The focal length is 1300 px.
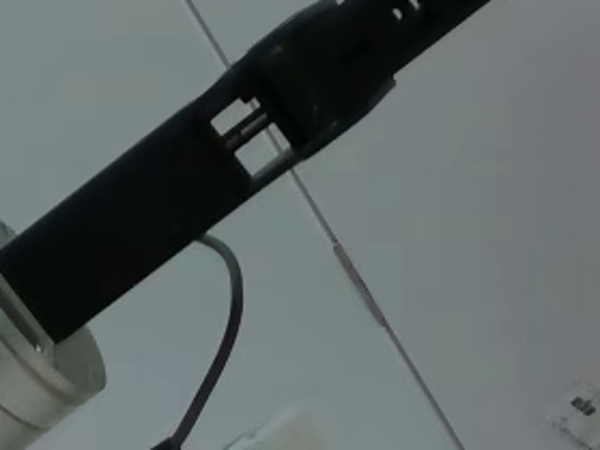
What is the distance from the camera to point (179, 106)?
0.697 meters

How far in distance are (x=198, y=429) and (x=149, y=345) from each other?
59mm

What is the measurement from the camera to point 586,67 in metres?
0.551

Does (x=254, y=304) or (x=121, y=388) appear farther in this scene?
(x=121, y=388)

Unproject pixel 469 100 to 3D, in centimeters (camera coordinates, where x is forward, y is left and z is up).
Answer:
(58.9, -7.6, 5.6)

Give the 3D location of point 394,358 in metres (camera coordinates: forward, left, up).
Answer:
(0.669, -0.048, -0.068)

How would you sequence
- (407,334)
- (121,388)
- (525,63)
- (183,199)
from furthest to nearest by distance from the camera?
(121,388), (407,334), (525,63), (183,199)

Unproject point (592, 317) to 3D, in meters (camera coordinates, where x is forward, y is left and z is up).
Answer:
(0.591, -0.129, -0.041)

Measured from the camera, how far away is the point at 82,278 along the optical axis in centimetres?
28.9

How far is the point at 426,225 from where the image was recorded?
62.7 centimetres

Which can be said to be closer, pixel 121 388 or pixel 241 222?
pixel 241 222

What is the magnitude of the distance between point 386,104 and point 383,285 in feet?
0.315

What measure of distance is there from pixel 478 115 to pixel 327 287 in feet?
0.453

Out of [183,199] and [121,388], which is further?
[121,388]

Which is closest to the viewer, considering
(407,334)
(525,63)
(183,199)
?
(183,199)

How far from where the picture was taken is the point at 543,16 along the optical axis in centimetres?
55.3

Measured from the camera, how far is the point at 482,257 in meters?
0.615

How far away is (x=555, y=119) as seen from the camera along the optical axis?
56.7 centimetres

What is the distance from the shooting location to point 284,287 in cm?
69.8

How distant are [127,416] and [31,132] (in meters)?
0.191

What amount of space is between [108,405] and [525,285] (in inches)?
13.04

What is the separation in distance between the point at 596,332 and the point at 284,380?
195 mm

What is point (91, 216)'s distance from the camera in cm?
28.8
